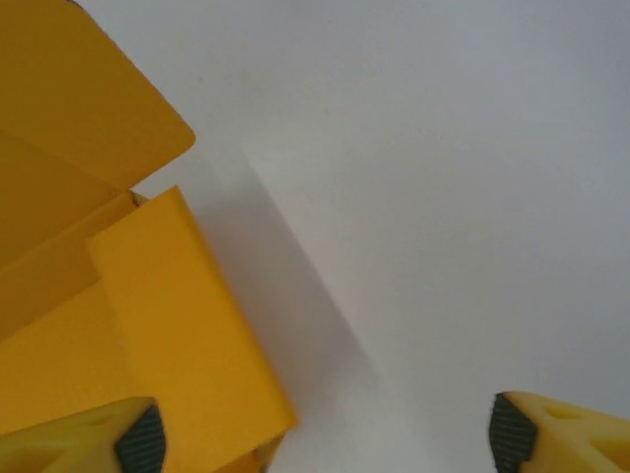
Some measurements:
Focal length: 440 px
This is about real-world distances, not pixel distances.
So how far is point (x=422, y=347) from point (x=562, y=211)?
8.6 centimetres

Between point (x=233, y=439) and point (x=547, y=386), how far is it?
12.8 centimetres

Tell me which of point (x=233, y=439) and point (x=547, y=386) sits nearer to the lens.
point (x=233, y=439)

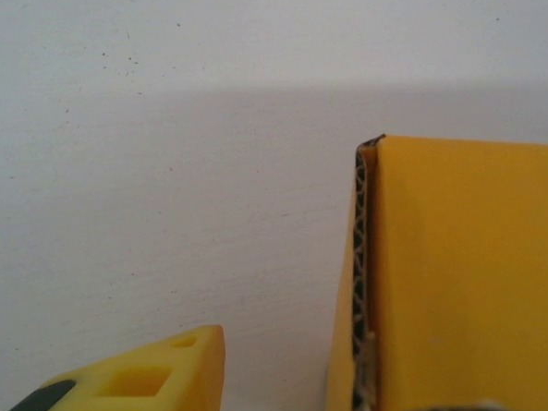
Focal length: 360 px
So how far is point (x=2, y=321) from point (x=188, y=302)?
5.6 centimetres

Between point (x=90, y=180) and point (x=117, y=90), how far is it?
3.8 centimetres

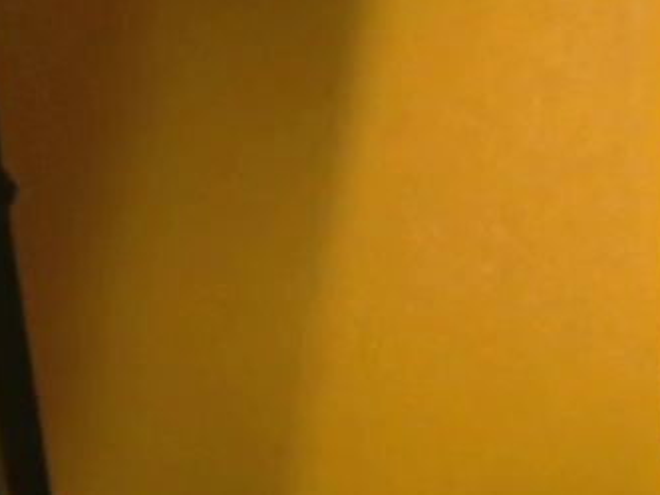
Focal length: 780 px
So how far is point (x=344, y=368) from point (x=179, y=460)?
1.5 centimetres

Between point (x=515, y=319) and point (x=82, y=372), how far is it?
3.4 centimetres

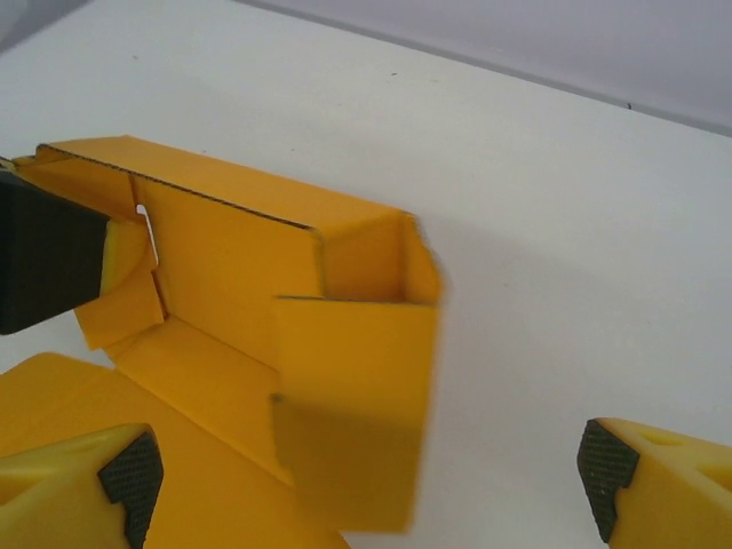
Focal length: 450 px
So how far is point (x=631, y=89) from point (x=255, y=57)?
37.5 centimetres

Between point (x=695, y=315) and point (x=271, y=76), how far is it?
43.0 centimetres

